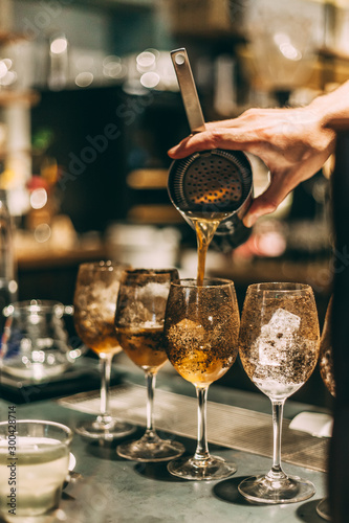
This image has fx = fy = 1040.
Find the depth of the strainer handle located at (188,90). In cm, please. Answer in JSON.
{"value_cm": 101.1}
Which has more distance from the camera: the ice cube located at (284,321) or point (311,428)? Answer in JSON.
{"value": "point (311,428)"}
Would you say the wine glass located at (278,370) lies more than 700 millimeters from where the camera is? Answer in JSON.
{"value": true}
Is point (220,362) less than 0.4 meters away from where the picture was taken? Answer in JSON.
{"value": false}
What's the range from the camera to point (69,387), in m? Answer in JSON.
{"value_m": 1.252}
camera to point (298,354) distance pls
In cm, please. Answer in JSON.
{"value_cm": 92.3}
